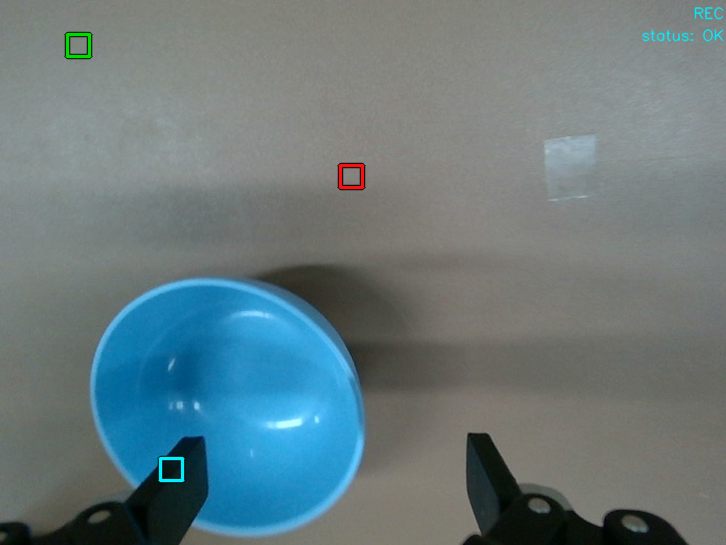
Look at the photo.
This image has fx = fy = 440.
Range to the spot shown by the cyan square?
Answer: 12.6 centimetres
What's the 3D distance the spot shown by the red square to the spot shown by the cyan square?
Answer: 15.6 centimetres
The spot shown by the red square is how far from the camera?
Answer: 22.9 centimetres
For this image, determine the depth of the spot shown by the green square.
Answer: 22.9 centimetres
